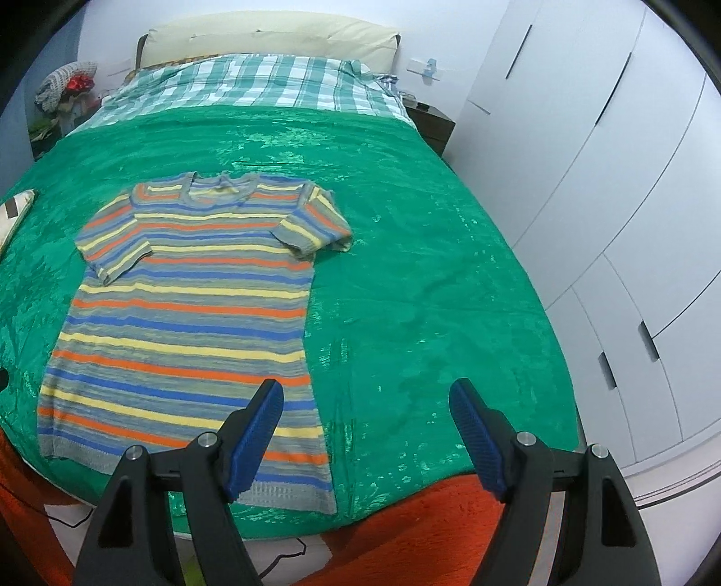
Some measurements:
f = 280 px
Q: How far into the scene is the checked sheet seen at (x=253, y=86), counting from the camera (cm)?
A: It's roughly 95.8 centimetres from the lens.
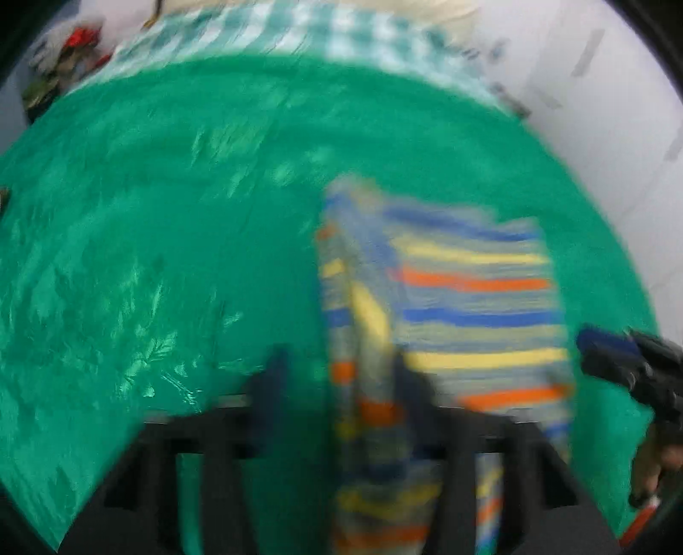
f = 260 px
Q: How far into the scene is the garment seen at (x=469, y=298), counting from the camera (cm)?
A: It's roughly 15.0 centimetres from the lens.
